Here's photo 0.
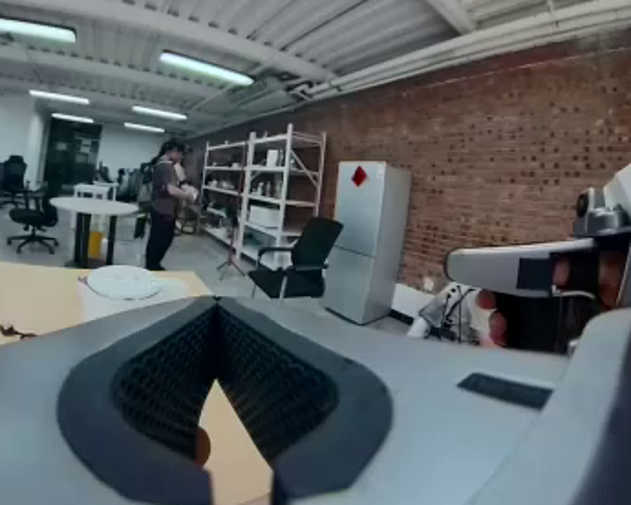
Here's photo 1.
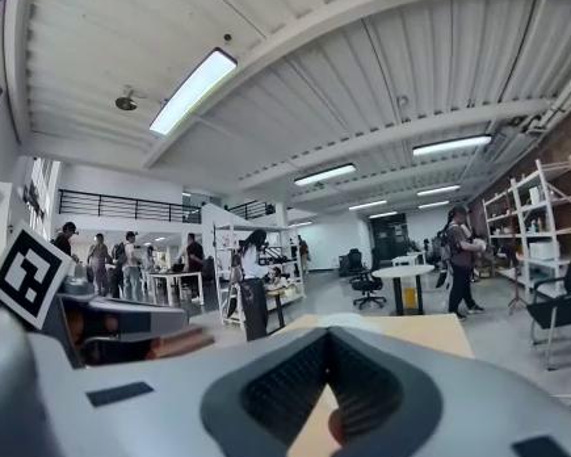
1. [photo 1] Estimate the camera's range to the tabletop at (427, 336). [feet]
The depth of the tabletop at (427, 336) is 2.3 ft.
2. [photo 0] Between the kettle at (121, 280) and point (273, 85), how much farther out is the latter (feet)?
With the kettle at (121, 280) set to zero depth, point (273, 85) sits at 10.0 ft.
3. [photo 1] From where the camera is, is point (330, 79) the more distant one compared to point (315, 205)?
no
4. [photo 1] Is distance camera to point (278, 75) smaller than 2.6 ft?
no
